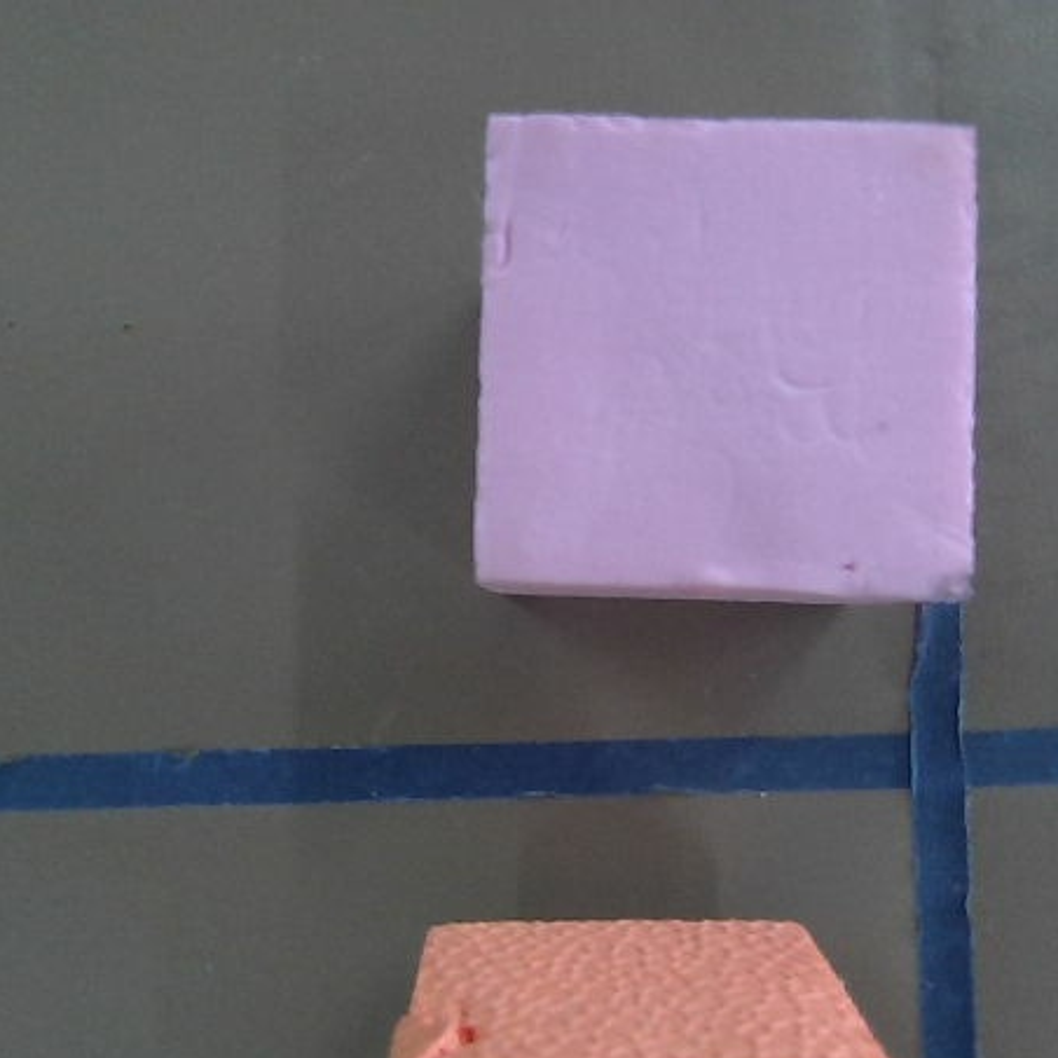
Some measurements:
<question>Which direction, right or left, gets the orange block at pixel (541, 1019) over to the pink block at pixel (729, 305)? Format: JSON</question>
<answer>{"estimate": "right"}</answer>
<question>For the pink block at pixel (729, 305) to reach the orange block at pixel (541, 1019), which vertical direction in the image does it need to move? Format: JSON</question>
<answer>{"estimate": "down"}</answer>
<question>Is the pink block at pixel (729, 305) less than 100 mm wide? Format: JSON</question>
<answer>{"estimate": true}</answer>
